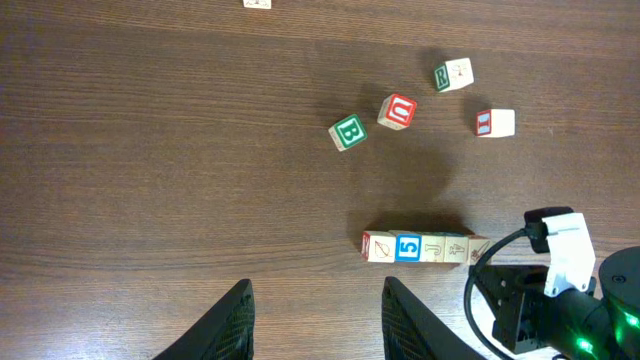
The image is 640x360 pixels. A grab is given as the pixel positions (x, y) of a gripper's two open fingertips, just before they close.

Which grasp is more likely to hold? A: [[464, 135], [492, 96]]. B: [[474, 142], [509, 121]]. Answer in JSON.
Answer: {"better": "B", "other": "slips"}

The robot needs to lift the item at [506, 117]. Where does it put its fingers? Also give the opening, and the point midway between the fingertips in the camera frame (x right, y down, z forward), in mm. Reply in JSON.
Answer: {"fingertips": [[477, 146], [505, 108]], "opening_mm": 64, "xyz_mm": [215, -68, 408]}

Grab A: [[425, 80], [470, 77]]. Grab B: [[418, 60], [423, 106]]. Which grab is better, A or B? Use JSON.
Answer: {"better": "A", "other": "misses"}

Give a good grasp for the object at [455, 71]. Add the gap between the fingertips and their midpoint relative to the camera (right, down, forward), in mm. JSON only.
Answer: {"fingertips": [[445, 46], [449, 111]], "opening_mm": 80, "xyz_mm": [156, -126, 398]}

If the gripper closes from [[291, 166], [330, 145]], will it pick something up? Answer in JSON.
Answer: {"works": false, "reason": "misses"}

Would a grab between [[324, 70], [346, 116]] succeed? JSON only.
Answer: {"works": false, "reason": "finger_hits_object"}

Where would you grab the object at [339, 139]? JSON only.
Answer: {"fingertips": [[326, 145], [364, 123]]}

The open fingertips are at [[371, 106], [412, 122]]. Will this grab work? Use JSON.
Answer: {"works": true}

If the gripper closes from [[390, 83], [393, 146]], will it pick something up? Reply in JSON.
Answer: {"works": true}

